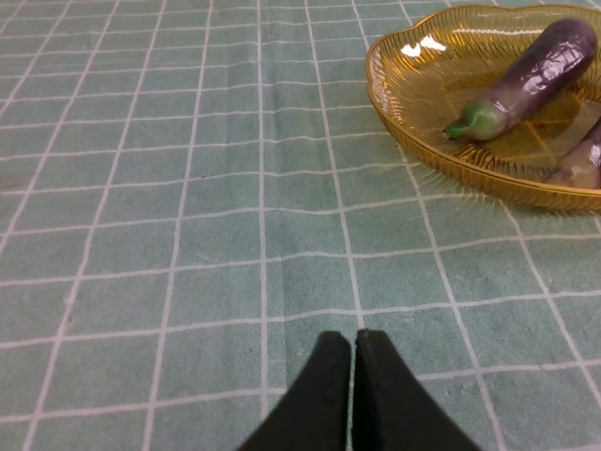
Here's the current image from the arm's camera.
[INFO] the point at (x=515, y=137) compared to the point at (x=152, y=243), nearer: The point at (x=152, y=243)
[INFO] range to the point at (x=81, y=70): 19.2 inches
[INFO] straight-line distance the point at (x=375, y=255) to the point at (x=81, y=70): 12.7 inches
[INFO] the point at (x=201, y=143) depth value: 15.5 inches
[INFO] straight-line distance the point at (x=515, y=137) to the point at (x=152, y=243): 9.7 inches
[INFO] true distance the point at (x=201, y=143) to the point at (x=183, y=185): 1.9 inches
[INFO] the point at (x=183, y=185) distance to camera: 14.2 inches
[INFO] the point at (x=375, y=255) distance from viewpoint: 11.9 inches
